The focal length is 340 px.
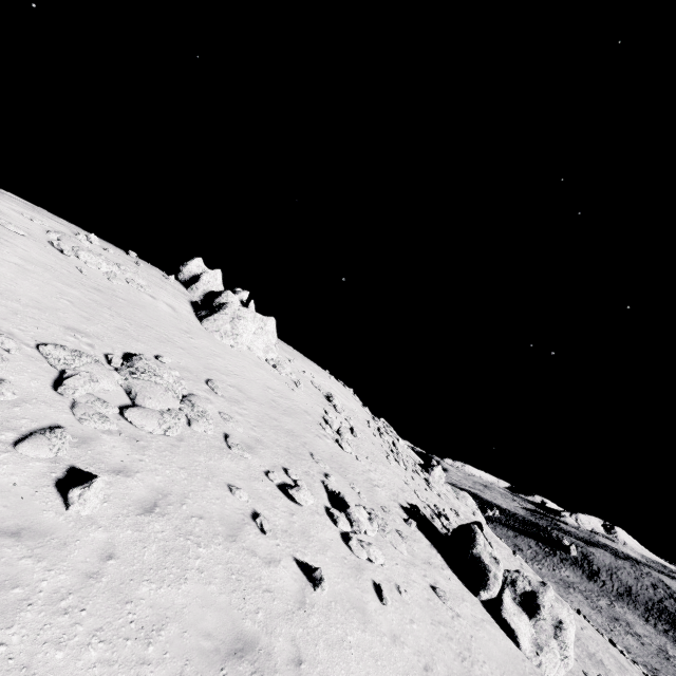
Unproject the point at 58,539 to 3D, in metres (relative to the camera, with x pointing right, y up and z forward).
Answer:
(-4.69, -3.38, 5.67)

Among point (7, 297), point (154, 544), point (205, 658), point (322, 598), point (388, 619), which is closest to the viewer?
point (205, 658)

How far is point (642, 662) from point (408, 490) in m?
62.3

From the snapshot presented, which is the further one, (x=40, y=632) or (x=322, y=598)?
(x=322, y=598)

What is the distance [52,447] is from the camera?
22.7ft

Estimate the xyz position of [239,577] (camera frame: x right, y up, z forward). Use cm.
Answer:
(-217, -526, 743)

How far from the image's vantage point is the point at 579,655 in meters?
19.5

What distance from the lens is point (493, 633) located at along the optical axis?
44.6 feet

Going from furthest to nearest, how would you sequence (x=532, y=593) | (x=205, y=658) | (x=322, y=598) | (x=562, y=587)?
(x=562, y=587) → (x=532, y=593) → (x=322, y=598) → (x=205, y=658)

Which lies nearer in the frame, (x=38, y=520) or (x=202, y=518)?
(x=38, y=520)

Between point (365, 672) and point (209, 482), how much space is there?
5.76m

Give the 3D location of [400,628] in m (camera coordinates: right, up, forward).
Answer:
(1.82, -8.41, 9.77)

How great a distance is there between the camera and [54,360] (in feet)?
30.3

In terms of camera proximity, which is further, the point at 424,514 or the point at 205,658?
the point at 424,514

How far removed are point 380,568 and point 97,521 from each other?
938cm

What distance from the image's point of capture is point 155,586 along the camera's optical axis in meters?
6.05

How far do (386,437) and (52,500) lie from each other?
3314 centimetres

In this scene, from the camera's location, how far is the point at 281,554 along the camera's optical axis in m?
8.96

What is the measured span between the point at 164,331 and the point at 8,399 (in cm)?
944

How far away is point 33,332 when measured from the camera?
9.82m

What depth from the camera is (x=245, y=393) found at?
16828 mm

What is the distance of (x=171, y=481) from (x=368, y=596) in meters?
6.66

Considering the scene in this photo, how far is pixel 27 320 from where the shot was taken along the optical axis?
10141mm
